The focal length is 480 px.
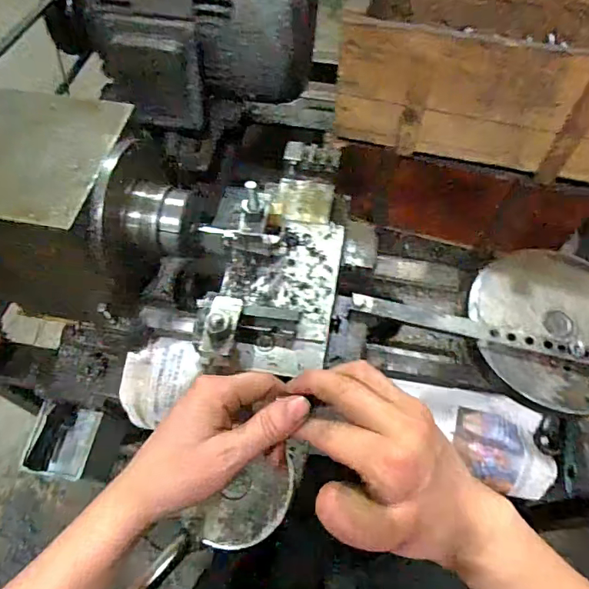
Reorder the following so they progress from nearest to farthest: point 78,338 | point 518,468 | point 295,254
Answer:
point 295,254 → point 518,468 → point 78,338

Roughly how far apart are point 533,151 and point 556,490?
15.91 inches

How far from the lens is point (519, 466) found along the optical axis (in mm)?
571

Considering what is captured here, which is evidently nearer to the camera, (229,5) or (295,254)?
(295,254)

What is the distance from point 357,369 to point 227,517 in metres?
0.202

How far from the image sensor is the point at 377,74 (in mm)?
521

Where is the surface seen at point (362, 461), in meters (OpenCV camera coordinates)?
(0.036, 0.089, 0.253)

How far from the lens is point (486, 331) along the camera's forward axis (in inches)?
19.67

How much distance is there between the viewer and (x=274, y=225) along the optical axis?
1.629 ft

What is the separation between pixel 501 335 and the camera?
499mm

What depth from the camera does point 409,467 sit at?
0.242 meters

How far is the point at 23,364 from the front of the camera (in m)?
0.647

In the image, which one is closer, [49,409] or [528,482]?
[528,482]

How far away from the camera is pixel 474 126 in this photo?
54.4 cm

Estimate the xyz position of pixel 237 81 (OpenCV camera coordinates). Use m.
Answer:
(-0.080, -0.301, 0.668)

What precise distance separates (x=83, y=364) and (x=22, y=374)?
3.19 inches

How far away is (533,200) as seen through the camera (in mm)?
610

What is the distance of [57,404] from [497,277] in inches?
23.27

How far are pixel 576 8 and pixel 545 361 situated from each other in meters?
0.466

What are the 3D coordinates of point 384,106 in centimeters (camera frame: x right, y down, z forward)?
(10.4, -21.8, 55.2)

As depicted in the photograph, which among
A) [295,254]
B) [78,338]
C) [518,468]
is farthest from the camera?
[78,338]

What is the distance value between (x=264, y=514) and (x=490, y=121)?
1.547ft

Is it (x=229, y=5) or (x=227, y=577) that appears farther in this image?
(x=229, y=5)
